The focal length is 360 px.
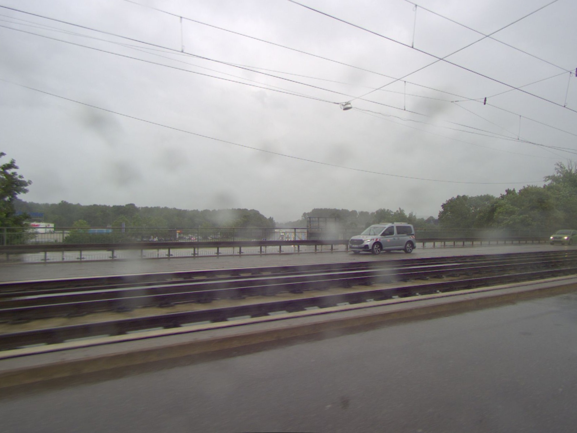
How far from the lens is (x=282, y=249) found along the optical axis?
2069 cm

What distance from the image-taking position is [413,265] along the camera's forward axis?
35.7 feet

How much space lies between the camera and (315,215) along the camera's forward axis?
53.4 m

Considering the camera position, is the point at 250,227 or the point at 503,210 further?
the point at 503,210

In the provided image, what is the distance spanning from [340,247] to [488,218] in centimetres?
4943

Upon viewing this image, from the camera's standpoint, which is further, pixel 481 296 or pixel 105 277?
pixel 105 277

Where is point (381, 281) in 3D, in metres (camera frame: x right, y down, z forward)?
(2.27, 1.53, 8.76)

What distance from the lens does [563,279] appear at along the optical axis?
9092mm

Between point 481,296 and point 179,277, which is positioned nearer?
point 481,296

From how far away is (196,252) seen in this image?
18060mm

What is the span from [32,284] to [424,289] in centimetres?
840

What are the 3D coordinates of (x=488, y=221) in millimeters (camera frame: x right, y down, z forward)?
(34111, 804, 61569)

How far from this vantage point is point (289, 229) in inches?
1026

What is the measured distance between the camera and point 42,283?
7844 mm

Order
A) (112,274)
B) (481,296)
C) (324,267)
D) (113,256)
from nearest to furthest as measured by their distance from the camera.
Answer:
(481,296) → (112,274) → (324,267) → (113,256)

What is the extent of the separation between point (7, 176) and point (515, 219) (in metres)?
61.8

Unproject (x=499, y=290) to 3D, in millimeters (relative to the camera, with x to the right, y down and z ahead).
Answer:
(4444, 1503, 7603)

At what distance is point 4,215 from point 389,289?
71.7 feet

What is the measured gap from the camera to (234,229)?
23.9 m

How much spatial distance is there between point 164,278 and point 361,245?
49.0 feet

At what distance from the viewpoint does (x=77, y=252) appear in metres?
16.0

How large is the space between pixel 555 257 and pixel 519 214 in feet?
146

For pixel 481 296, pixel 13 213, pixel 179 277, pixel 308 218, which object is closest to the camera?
pixel 481 296
